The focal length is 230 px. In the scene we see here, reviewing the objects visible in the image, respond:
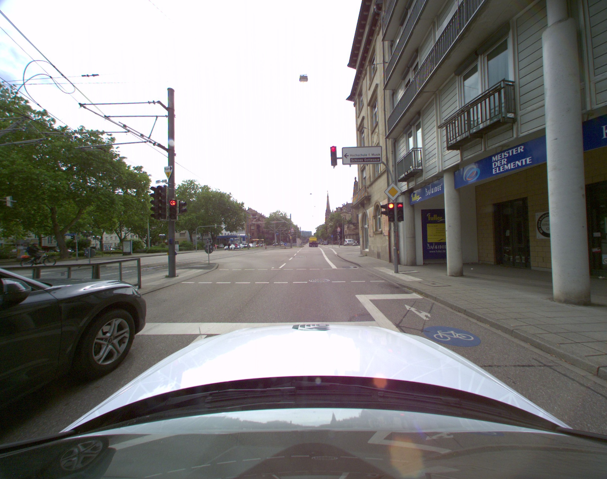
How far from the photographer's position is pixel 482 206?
1169 cm

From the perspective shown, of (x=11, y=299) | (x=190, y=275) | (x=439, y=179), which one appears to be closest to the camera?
(x=11, y=299)

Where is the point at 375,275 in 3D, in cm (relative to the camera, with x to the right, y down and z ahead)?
(282, 154, 939)

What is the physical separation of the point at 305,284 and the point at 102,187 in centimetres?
3391

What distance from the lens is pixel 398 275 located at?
919 centimetres

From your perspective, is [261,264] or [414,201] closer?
[414,201]

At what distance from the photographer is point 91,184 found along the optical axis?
28.0 metres

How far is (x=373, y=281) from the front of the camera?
7947mm

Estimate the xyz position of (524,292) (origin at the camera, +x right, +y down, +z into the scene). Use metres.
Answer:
(5.31, 1.31, 5.57)

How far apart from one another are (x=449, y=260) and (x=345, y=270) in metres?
4.45

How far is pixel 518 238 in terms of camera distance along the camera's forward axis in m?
10.6

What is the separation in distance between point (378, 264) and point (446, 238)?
4.91 metres

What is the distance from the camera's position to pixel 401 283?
747 cm

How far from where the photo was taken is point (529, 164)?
5783 mm

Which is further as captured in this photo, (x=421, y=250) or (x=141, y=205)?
(x=141, y=205)

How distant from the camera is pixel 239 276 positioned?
32.0ft

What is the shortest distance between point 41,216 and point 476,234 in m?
54.0

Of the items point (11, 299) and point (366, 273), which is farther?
point (366, 273)

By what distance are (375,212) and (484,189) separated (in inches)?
256

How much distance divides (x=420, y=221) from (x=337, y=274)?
19.2ft

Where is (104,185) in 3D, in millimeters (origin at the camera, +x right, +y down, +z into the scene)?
(-25085, -6372, 28037)

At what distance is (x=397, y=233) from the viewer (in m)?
12.7

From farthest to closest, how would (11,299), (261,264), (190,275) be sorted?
(261,264) > (190,275) > (11,299)
